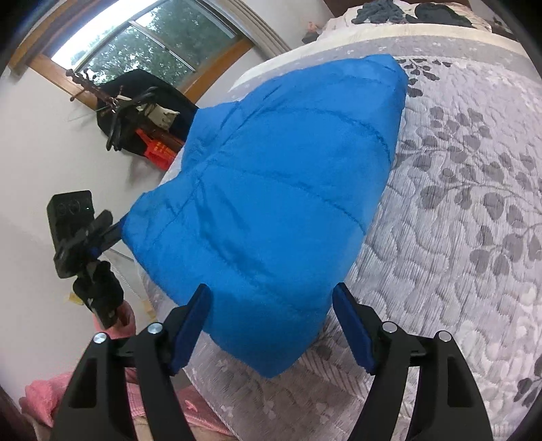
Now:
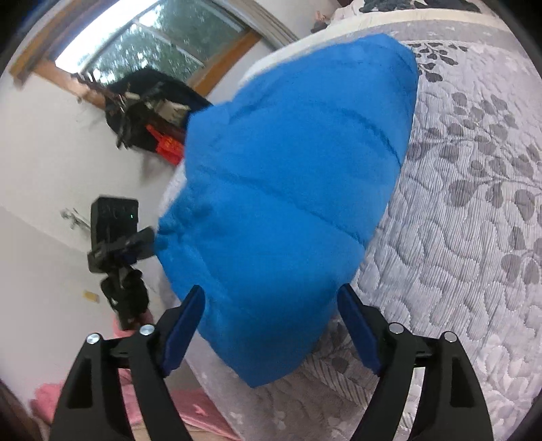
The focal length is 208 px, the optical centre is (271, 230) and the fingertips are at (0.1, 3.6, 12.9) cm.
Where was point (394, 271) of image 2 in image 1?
[370, 266]
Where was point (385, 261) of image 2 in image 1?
[362, 257]
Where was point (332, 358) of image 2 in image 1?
[317, 346]
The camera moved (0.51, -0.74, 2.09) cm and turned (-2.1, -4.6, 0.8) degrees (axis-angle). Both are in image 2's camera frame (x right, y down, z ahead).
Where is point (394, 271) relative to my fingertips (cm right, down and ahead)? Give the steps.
Same point in image 1: (370, 266)
Lens distortion: too large to triangulate
Depth by eye ≈ 13.7 cm
Right of the camera ≈ 9.3 cm
Down from the camera ≈ 3.1 cm
From the fingertips = (right, down, depth) − fingertips = (9.3, 3.1, 13.7) − (0.1, 3.6, 12.9) = (9.2, -0.5, 0.8) cm
Between the fingers? no
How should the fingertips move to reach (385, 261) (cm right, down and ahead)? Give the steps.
Same point in image 1: (362, 257)
Lens distortion: too large to triangulate
Depth by eye ≈ 14.5 cm
Right of the camera ≈ 9.0 cm
Down from the camera ≈ 2.4 cm
From the fingertips = (right, down, depth) − fingertips = (9.0, 2.4, 14.5) − (0.1, 3.6, 12.9) = (8.9, -1.2, 1.6) cm
Between the fingers? no
